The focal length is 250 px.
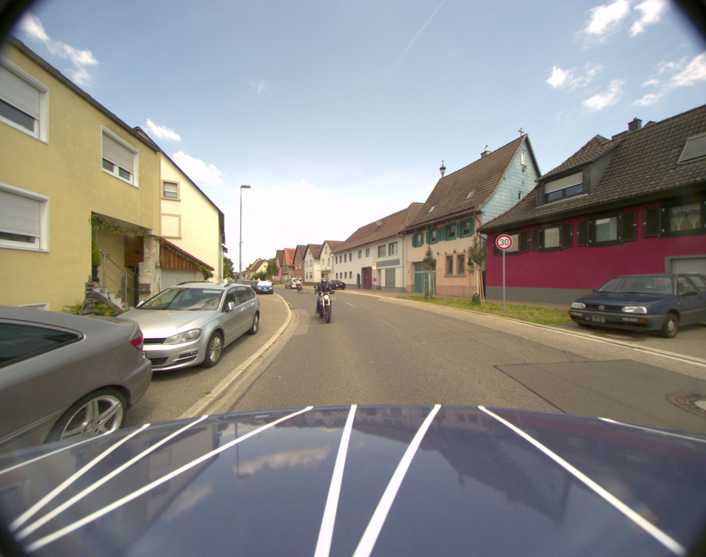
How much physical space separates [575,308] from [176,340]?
9.03 meters

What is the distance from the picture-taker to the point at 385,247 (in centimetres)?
2876

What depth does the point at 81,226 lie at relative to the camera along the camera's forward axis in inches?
280

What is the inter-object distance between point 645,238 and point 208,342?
1488cm

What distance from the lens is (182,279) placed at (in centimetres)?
1322

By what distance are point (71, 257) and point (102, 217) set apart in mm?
1662

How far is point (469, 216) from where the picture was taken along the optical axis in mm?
17498

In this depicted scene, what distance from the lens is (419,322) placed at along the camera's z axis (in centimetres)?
923

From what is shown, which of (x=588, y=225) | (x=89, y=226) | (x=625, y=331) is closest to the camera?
(x=625, y=331)

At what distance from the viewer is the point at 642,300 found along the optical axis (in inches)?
235

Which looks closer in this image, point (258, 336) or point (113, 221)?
point (258, 336)

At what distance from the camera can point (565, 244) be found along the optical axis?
39.0 feet

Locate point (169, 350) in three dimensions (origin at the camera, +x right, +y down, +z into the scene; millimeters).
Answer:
(-2834, 1061, 3787)

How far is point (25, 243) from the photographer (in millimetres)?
6130

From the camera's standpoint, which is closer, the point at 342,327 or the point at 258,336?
the point at 258,336

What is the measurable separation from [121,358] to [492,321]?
980cm

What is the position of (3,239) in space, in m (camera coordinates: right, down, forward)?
(-7.78, -0.93, 5.50)

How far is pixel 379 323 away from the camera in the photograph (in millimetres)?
9216

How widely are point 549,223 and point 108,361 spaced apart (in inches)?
623

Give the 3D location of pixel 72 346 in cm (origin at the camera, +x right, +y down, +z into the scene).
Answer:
(-239, 55, 210)

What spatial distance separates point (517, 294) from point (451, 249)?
6212 millimetres

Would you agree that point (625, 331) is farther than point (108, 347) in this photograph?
Yes

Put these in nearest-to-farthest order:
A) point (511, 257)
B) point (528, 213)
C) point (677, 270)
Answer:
1. point (677, 270)
2. point (528, 213)
3. point (511, 257)
